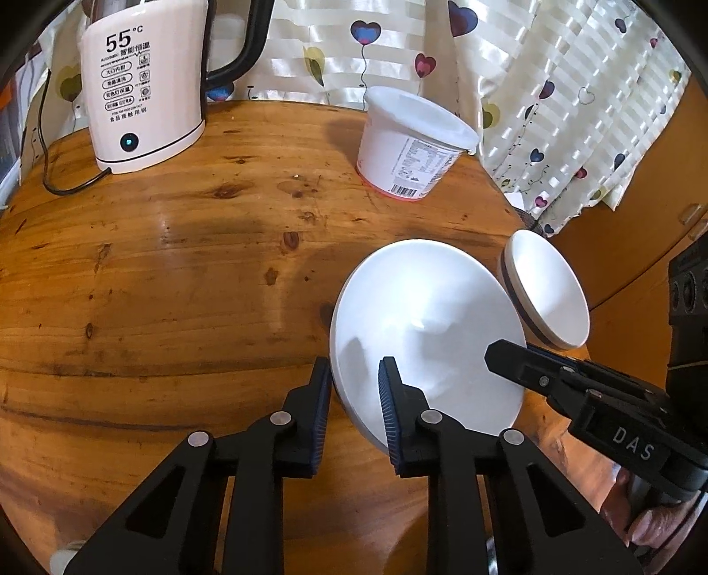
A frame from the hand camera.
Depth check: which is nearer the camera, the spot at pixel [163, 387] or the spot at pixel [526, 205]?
The spot at pixel [163, 387]
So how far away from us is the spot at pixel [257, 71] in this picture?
26.3cm
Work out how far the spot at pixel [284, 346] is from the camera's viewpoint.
15.8cm
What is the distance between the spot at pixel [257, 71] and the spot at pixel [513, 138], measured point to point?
50.4cm
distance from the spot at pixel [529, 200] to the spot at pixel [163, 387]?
94.7cm
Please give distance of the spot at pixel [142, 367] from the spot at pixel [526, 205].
96.1cm
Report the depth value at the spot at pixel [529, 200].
68.8cm
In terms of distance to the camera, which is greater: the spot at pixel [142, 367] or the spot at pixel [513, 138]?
The spot at pixel [513, 138]
